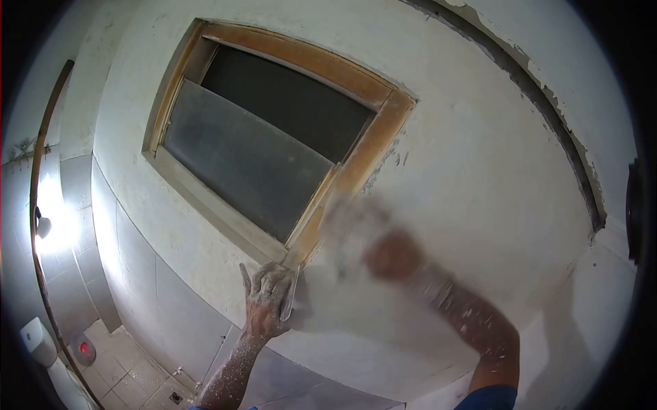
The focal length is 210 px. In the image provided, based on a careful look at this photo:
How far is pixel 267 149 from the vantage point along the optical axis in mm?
327

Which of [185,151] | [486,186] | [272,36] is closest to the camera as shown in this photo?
[486,186]

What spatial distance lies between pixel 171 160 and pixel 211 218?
0.589ft

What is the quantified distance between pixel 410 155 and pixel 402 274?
15.6 centimetres

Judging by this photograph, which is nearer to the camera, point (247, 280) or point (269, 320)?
point (269, 320)

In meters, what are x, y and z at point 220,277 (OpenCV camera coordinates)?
(-0.215, 0.142, 0.404)

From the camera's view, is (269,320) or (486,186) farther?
(269,320)

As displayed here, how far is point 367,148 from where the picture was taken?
0.286 meters

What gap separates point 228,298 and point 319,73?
48.3 cm

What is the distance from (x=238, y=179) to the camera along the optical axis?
1.162 ft

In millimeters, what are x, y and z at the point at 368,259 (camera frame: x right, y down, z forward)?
(62, 62, 266)

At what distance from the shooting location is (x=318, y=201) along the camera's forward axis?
0.333m

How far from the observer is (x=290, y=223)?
14.14 inches

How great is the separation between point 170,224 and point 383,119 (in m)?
0.487

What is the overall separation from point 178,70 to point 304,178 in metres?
0.399

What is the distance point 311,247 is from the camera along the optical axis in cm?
35.4

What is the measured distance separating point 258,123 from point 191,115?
0.174 m

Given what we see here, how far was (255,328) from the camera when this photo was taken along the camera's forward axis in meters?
0.308

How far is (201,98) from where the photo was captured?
12.96 inches

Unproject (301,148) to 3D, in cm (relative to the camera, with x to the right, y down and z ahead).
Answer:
(-2.9, -9.7, 31.5)

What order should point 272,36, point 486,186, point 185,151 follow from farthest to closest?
point 185,151 > point 272,36 > point 486,186

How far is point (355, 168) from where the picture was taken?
0.978 ft
